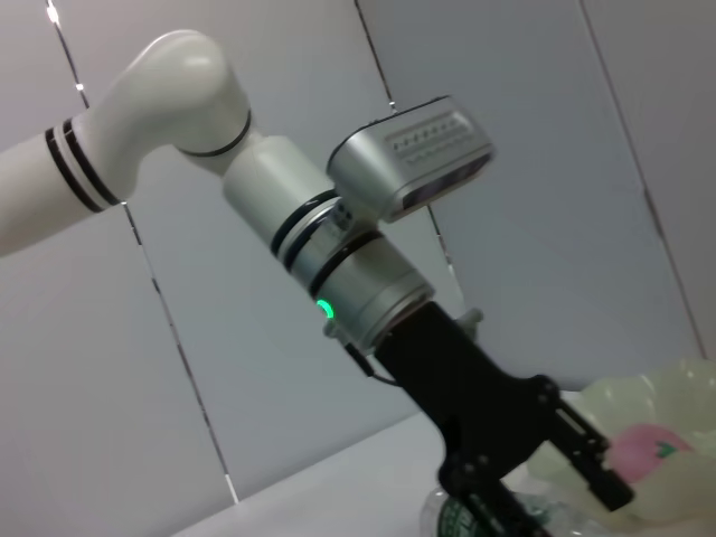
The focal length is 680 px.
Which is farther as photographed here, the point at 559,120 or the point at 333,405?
the point at 333,405

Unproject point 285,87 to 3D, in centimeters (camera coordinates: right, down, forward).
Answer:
(-11.0, -25.3, 94.2)

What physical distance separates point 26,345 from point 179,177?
0.27 meters

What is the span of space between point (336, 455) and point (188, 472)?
0.629 feet

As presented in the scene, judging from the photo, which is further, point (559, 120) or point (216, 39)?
point (216, 39)

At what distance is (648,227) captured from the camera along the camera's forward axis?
65.0 centimetres

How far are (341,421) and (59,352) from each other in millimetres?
372

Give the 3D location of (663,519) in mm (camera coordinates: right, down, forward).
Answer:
(203, 170, 464)

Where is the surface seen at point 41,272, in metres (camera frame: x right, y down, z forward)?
(-0.386, 0.003, 0.815)

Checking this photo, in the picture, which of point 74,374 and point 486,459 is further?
point 74,374

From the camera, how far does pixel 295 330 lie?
927mm

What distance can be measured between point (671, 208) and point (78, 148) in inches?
19.49

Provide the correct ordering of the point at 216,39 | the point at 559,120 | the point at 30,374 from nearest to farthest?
the point at 559,120 < the point at 30,374 < the point at 216,39

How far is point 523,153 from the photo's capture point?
775mm

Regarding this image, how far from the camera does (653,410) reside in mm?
592

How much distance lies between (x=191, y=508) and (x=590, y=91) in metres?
0.67

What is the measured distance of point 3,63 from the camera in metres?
0.81

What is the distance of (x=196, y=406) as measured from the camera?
0.87 meters

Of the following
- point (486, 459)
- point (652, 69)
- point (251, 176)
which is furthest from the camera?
point (652, 69)

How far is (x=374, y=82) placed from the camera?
0.99m

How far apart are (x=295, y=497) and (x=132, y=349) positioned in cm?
27.2

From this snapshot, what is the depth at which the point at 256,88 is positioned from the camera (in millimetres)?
927

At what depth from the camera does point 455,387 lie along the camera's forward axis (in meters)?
0.38
